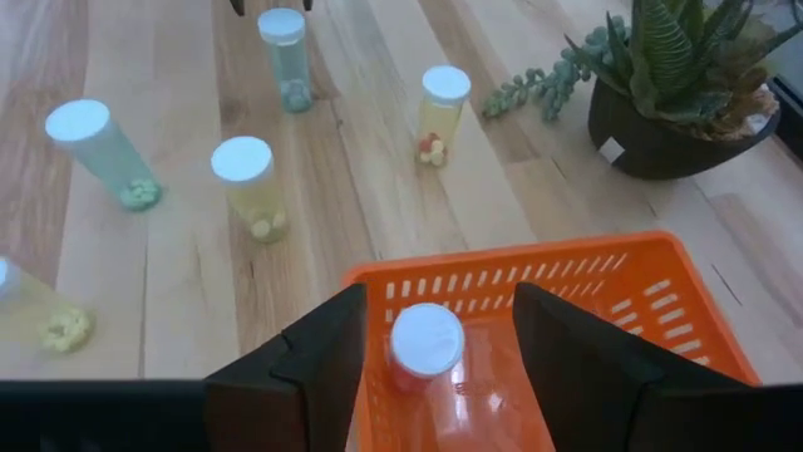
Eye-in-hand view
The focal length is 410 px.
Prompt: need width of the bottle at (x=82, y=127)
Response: 0.025 m, roughly.

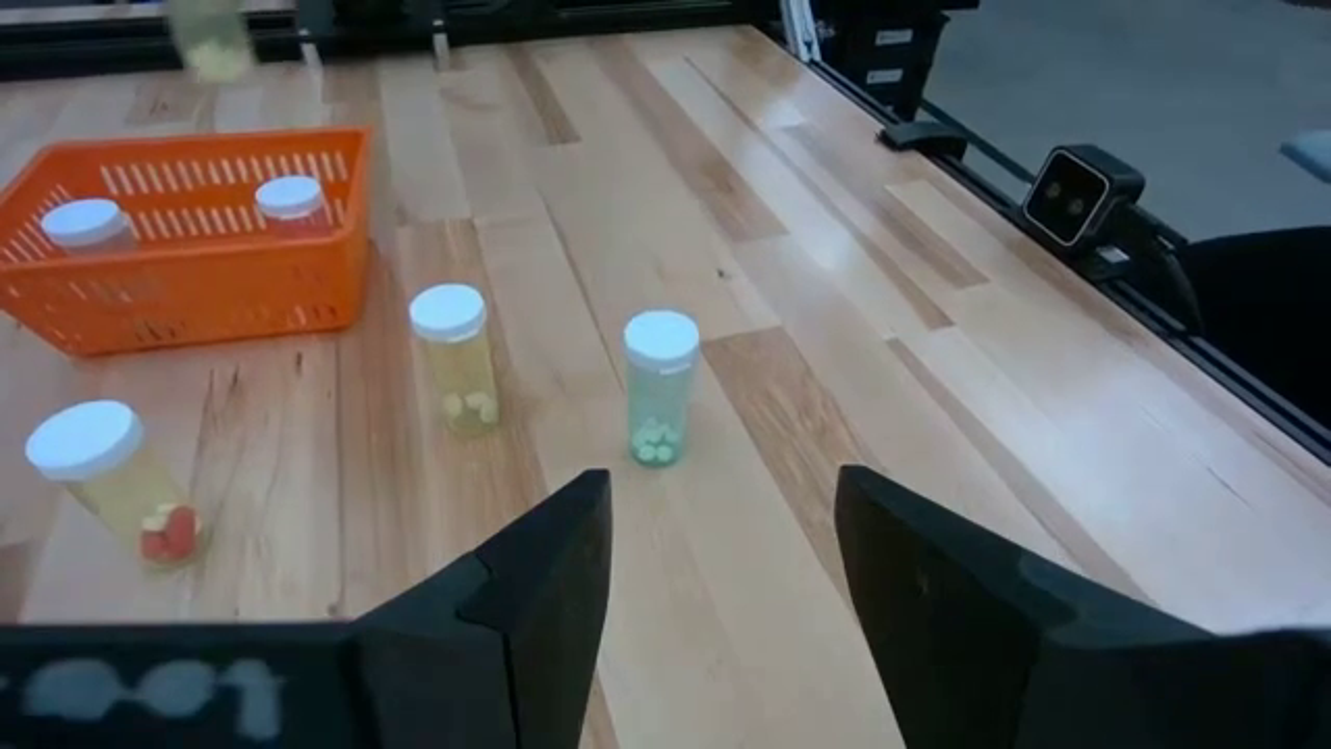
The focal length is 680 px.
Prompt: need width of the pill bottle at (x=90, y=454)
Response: 0.025 m, roughly.

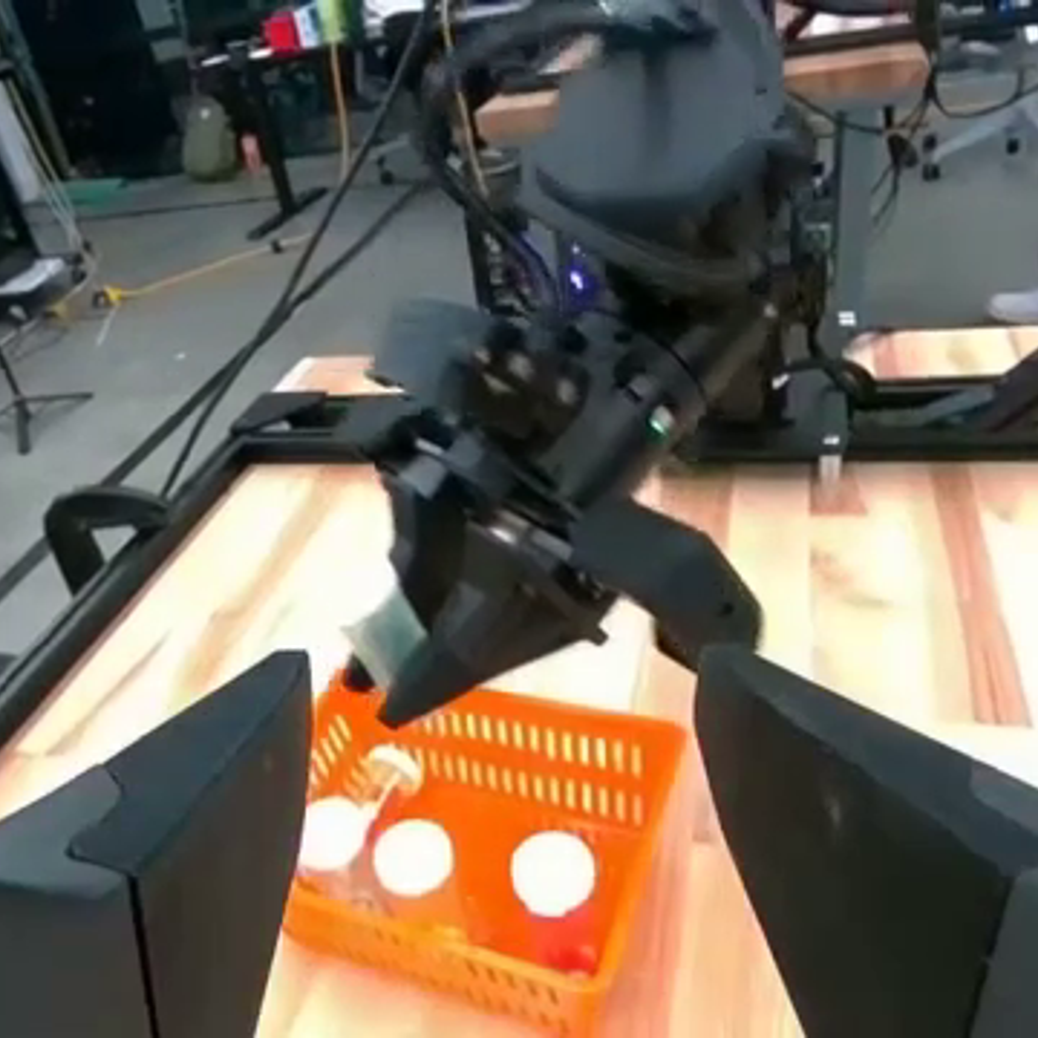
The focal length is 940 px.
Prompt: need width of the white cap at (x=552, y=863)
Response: 0.027 m, roughly.

